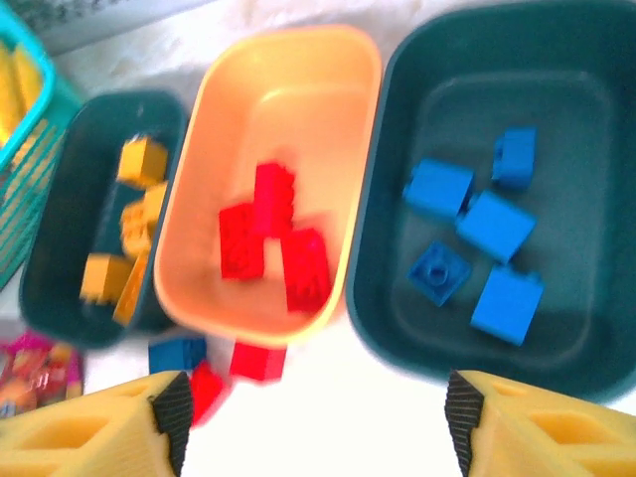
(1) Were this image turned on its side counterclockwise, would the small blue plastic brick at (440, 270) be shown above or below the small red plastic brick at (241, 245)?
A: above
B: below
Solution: A: above
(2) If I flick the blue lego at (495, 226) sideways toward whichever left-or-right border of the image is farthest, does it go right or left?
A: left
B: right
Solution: A: left
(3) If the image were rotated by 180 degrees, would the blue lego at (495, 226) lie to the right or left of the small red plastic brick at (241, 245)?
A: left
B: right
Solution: A: left
